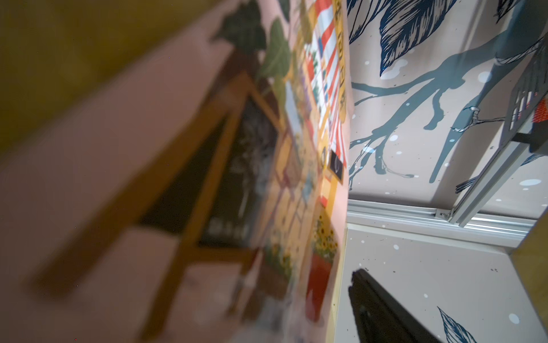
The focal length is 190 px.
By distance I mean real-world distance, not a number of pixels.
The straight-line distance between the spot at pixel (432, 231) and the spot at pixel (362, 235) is 18.6 centimetres.
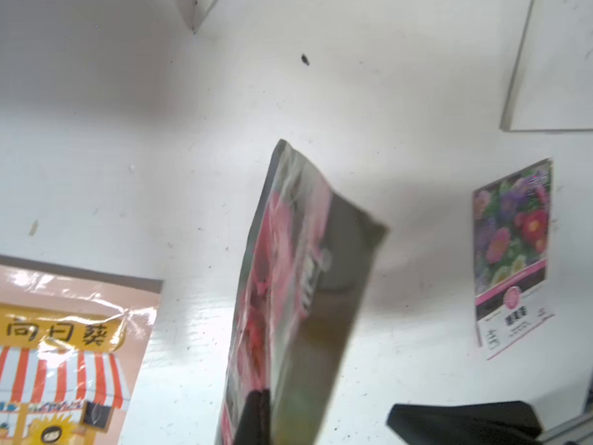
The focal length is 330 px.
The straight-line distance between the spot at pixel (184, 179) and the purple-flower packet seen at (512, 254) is 34.4 centimetres.
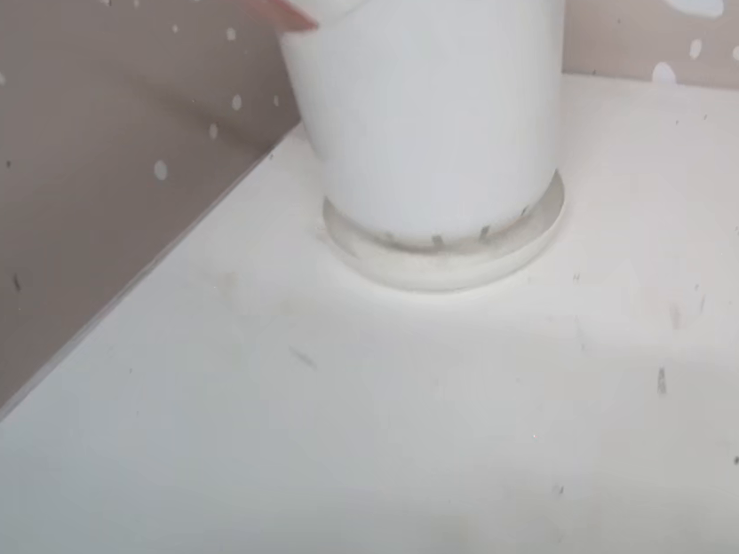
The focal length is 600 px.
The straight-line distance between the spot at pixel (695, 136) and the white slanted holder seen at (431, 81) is 21.6 centimetres.
